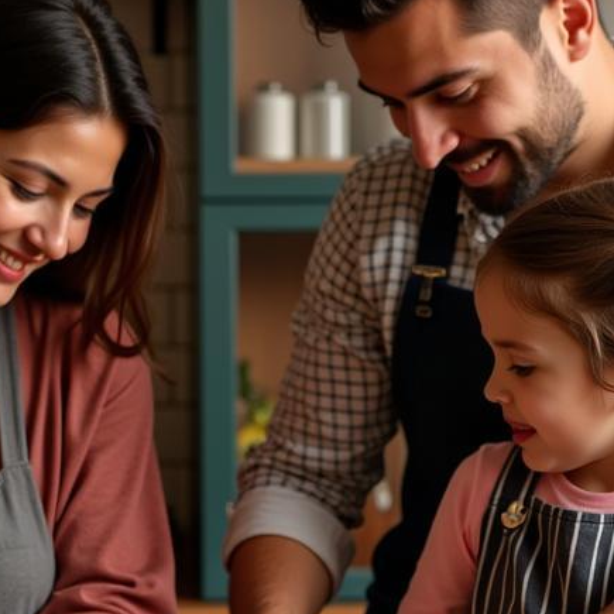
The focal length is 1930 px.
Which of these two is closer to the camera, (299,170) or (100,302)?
(100,302)

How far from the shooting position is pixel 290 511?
244cm

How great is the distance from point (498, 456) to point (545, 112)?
0.40 meters

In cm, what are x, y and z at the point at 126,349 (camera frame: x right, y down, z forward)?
(-23, 5, 241)

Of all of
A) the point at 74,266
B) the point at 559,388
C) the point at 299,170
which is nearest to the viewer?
the point at 559,388

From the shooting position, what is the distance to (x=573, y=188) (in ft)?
7.25

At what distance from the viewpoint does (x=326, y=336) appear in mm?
2477

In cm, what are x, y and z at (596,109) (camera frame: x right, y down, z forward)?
(34, -23, 231)

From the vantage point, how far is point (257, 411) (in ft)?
12.7

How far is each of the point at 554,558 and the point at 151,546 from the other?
57 centimetres

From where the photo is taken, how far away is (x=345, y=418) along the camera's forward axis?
2.47 meters

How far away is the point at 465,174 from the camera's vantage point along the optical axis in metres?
2.27

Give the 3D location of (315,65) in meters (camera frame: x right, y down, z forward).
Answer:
(0.02, -0.47, 3.83)

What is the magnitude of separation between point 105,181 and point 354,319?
0.39 m

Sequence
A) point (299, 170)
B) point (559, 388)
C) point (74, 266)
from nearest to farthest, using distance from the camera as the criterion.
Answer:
point (559, 388) < point (74, 266) < point (299, 170)

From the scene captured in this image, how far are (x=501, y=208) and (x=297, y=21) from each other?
1574 millimetres

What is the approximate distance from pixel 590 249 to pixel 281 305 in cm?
187

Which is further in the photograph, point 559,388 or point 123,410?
point 123,410

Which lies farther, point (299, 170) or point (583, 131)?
point (299, 170)

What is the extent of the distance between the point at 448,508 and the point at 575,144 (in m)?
0.46

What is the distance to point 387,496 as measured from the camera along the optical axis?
3860mm

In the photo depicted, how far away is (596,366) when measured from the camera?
2.04 m

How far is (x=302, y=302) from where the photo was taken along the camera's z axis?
2542 mm
